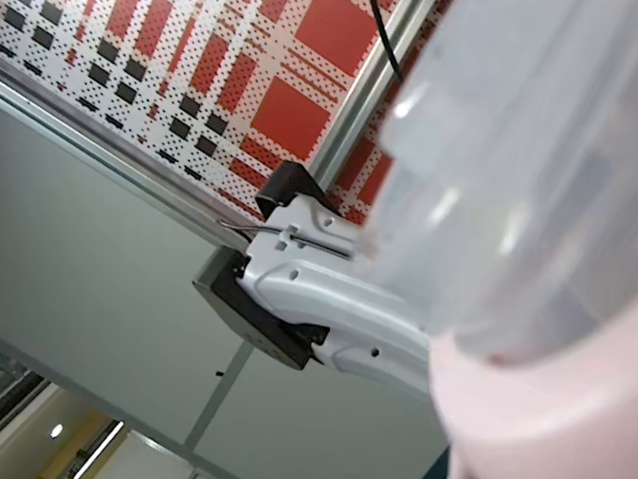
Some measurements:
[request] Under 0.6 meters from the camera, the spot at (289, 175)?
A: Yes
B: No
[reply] A: Yes
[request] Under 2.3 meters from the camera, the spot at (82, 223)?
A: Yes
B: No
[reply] A: Yes
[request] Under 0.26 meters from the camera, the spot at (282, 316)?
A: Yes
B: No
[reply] B: No
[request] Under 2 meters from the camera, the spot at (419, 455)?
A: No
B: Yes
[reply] B: Yes
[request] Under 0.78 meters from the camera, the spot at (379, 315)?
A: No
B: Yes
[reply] B: Yes
